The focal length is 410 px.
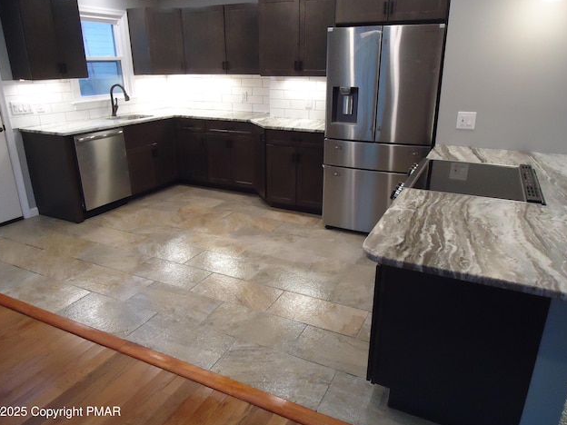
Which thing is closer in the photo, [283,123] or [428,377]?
[428,377]

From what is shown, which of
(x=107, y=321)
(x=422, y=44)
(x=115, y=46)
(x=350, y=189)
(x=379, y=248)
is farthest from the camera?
(x=115, y=46)

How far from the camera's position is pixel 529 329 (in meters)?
1.42

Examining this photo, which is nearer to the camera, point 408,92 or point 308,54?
point 408,92

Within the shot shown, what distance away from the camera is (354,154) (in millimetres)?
3544

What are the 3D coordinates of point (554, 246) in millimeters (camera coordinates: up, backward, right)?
(-116, -1412, 925)

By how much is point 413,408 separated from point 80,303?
2090mm

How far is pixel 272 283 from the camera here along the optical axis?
291 centimetres

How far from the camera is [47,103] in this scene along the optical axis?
4124mm

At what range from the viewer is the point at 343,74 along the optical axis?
336cm

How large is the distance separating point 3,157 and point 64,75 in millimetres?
963

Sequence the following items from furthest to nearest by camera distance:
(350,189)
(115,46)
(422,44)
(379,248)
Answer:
(115,46) → (350,189) → (422,44) → (379,248)

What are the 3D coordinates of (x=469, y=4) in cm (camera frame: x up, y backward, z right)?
(134, -267, 120)

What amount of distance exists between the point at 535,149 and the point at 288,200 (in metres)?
2.24

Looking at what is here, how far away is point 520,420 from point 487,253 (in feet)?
2.26

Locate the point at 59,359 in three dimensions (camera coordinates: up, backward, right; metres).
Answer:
(-0.77, -2.16, -1.18)

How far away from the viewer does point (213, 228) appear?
12.8 ft

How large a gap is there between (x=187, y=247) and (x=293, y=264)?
95cm

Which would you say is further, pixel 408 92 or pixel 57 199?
pixel 57 199

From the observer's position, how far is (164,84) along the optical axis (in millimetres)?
5517

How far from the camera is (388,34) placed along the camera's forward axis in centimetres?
313

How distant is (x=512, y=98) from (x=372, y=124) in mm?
1025

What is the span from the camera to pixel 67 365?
83.1 inches
